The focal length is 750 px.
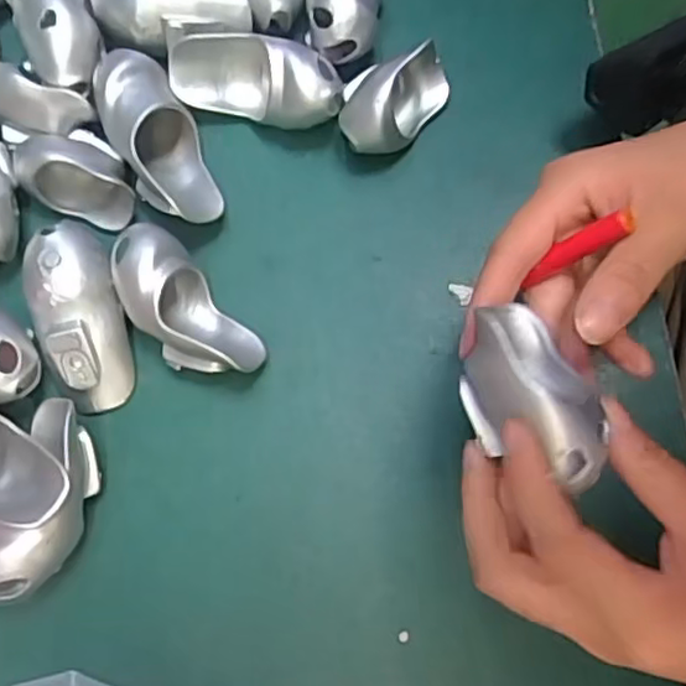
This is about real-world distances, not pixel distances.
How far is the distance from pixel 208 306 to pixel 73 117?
0.110 m

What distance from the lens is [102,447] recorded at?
1.073ft

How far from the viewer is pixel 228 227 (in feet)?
1.135

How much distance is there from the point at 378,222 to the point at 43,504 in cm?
18.7

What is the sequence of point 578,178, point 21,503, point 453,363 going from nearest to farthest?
point 578,178, point 21,503, point 453,363

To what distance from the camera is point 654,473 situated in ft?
0.761

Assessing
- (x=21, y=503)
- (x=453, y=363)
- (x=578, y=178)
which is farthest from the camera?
(x=453, y=363)

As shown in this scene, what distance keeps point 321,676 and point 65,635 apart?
106 millimetres

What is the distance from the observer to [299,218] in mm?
349

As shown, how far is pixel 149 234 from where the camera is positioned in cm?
31.7

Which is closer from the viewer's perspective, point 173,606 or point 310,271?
point 173,606

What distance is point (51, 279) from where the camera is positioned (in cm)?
31.1

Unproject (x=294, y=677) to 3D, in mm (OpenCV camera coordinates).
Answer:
(-20, 135, 301)

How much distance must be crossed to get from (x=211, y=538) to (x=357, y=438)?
2.93 inches

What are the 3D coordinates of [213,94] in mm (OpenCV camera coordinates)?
(-61, -118, 354)

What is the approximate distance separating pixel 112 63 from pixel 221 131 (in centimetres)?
5.7

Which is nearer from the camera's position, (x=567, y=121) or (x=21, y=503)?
(x=21, y=503)

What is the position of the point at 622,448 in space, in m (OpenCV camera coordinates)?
(0.089, 0.034, 0.238)

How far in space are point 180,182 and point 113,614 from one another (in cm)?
19.2

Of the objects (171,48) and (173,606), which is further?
(171,48)

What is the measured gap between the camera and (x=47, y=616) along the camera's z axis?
1.012ft

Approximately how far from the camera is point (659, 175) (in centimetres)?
25.0

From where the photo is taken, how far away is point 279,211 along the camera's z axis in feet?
1.148
